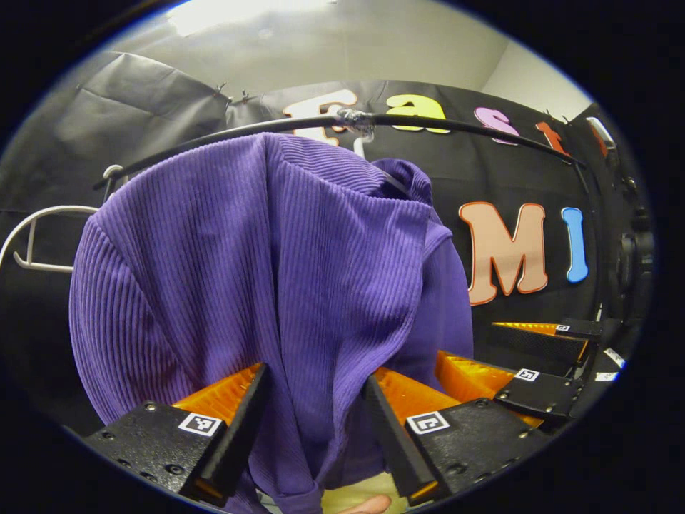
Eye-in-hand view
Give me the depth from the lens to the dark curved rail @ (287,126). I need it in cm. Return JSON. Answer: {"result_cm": 20.5}
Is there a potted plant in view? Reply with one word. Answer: No
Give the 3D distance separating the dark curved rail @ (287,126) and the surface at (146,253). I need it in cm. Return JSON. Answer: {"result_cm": 20.5}
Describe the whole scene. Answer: A purple ribbed garment hangs in front of a black backdrop decorated with colourful letters. Black and orange gripper fingers with square printed markers reach in from below. A dark rail curves across the top of the garment, and a white hanger-like frame shows at the left.
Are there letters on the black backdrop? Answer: Yes, there are colourful letters on the black backdrop.
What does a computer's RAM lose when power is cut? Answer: Its stored data
